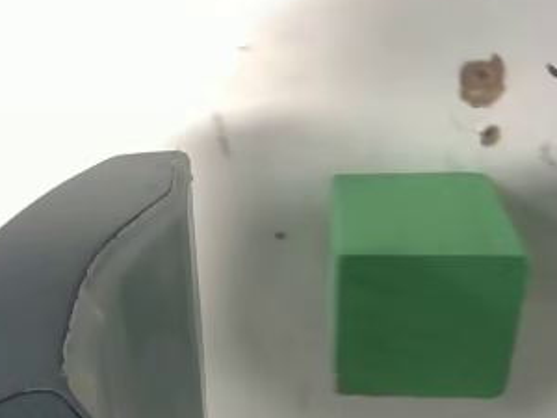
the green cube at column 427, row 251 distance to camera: 15.3 cm
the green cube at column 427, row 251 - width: 4.0 cm
